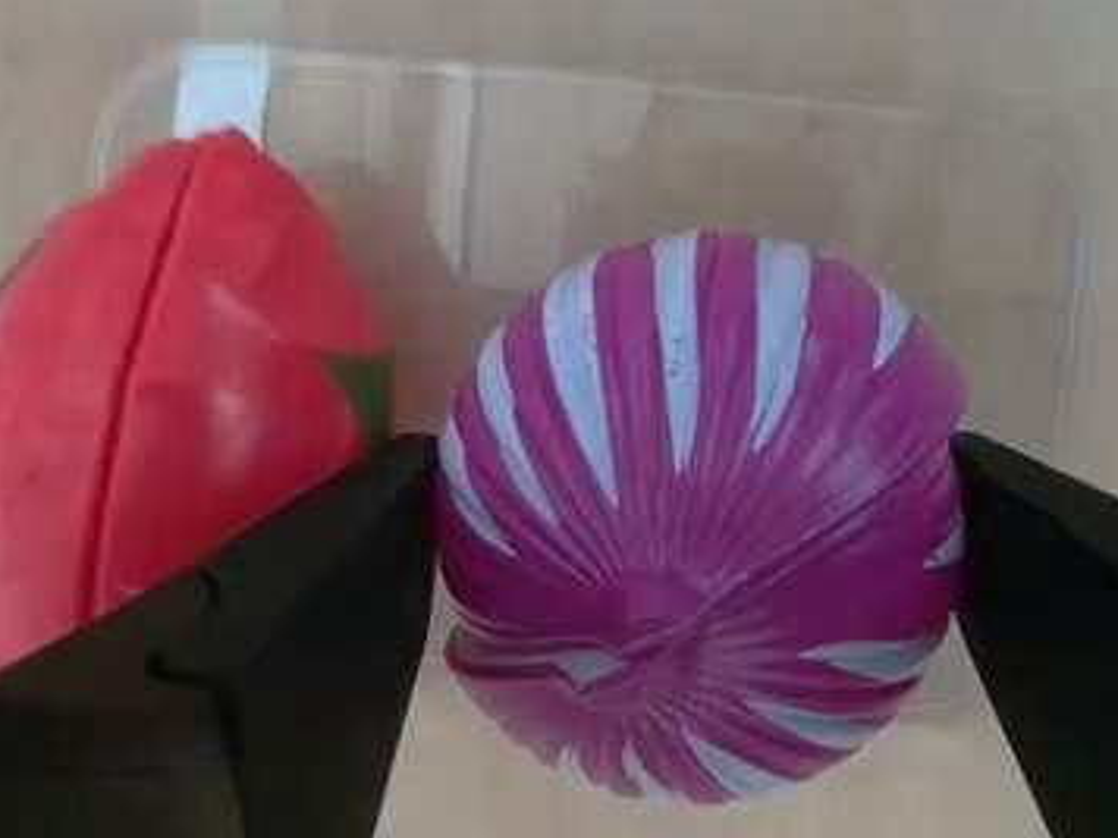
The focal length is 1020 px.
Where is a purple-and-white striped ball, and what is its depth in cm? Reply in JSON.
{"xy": [698, 491], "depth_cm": 9.0}
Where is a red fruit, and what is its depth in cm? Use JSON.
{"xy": [174, 378], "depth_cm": 9.6}
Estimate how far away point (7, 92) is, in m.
0.138
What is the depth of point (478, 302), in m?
0.135
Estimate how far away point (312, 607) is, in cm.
7.1
